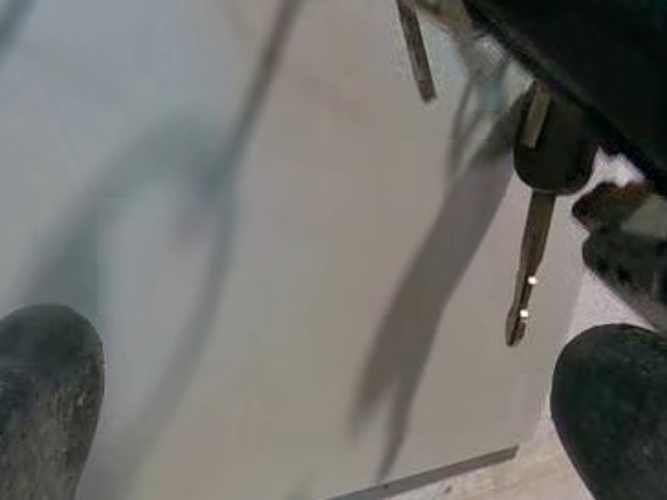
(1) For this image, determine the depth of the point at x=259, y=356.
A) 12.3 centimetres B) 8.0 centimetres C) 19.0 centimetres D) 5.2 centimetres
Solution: C
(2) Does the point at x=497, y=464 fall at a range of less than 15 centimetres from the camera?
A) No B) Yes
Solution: A
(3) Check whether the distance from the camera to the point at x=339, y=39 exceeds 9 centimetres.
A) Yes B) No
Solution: A
